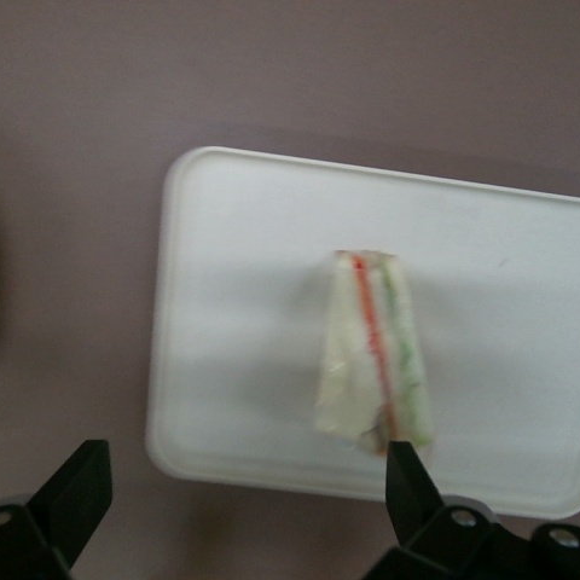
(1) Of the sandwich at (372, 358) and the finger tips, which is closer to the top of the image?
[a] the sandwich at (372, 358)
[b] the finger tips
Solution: a
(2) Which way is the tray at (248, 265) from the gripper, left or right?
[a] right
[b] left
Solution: b
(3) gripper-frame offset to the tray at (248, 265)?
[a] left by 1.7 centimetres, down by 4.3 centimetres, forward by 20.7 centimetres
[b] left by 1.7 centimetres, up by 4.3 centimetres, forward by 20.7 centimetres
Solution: b
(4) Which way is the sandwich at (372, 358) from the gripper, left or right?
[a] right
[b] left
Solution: a
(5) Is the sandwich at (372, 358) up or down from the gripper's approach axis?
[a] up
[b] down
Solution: b
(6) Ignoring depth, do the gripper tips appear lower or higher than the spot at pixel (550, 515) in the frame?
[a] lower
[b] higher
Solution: b
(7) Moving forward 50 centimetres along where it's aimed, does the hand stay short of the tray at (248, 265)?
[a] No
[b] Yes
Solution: a
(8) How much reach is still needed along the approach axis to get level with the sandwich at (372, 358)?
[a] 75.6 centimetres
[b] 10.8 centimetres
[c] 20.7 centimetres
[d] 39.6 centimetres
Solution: c
